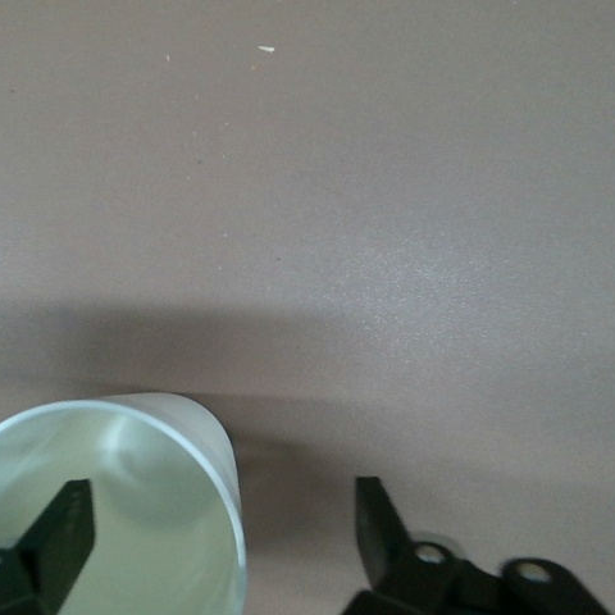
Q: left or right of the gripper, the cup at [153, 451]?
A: left
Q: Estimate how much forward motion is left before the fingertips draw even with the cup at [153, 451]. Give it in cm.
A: 2.7
